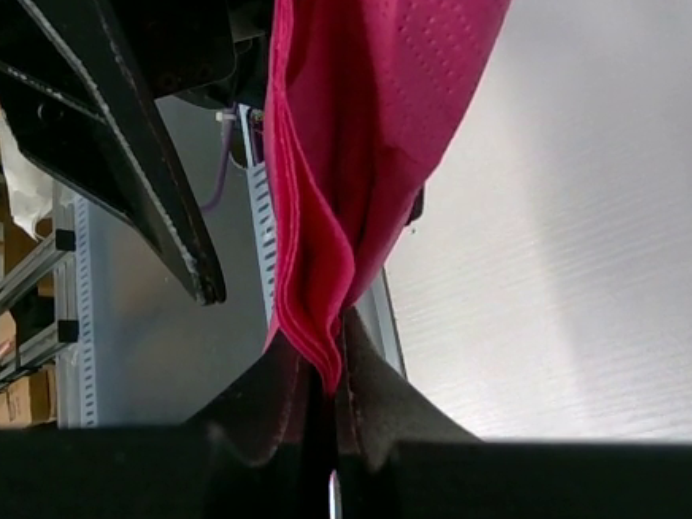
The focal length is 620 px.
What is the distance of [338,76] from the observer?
106mm

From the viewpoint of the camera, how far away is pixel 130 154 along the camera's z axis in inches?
4.72

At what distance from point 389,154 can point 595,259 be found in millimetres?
253

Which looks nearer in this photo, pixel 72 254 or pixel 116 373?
pixel 116 373

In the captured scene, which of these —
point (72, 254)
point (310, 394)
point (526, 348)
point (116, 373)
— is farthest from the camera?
point (72, 254)

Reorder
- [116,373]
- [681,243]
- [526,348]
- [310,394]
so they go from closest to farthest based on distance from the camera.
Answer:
[310,394] → [681,243] → [526,348] → [116,373]

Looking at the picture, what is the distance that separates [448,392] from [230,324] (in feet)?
0.768

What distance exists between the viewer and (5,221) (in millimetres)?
2423

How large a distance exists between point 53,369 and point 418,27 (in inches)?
35.71

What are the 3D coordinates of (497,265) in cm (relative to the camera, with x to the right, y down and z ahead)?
(9.0, 0.4, 37.2)

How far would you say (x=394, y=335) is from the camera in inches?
16.59

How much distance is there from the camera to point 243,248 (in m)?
0.547

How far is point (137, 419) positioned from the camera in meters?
0.648

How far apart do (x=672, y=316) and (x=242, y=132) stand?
0.397 metres

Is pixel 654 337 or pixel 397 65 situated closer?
pixel 397 65

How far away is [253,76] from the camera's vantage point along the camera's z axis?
459mm

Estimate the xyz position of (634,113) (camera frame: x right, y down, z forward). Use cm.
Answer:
(15.0, -7.6, 32.3)

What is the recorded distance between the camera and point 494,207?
376 millimetres

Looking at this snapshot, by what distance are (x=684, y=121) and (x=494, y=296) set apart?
136mm

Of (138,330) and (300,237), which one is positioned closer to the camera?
(300,237)

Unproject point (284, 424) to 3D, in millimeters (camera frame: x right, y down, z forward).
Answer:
(-8, 21, 79)

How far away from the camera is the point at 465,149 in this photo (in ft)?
1.297

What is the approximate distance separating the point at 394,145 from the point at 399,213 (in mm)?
13
